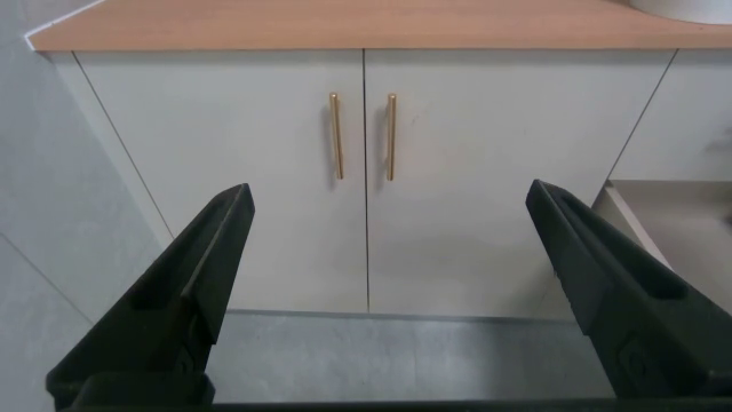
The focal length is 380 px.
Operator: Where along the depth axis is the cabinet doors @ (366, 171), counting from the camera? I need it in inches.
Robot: The cabinet doors @ (366, 171) is at a depth of 22.3 in.
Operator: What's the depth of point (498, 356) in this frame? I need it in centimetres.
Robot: Seen from the camera, point (498, 356) lies at a depth of 87.7 cm.
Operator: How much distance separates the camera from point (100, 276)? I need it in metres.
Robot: The camera sees point (100, 276) at a depth of 0.561 m.
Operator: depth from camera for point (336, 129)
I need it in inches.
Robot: The distance from the camera to point (336, 129) is 18.9 in.
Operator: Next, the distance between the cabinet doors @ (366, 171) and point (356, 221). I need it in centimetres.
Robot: The segment joining the cabinet doors @ (366, 171) and point (356, 221) has a length of 11.1 cm.
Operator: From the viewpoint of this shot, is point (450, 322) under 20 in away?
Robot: no
